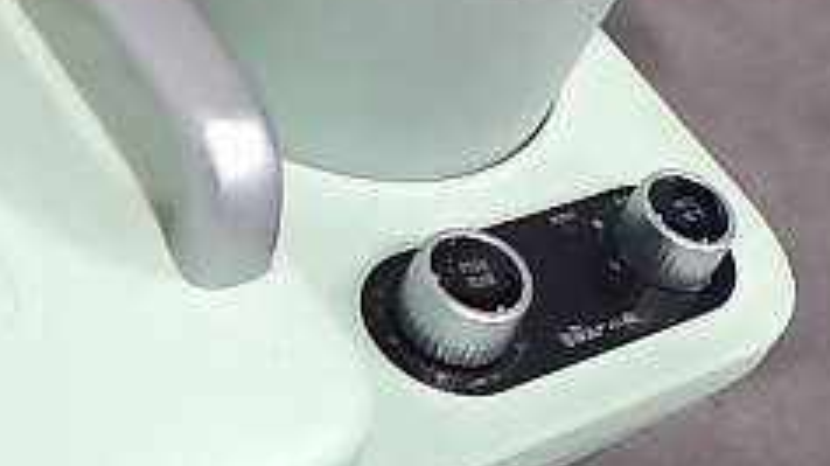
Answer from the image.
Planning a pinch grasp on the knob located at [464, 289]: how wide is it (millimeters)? Around 32 millimetres.
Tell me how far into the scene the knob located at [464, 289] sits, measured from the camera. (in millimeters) Around 421 millimetres.
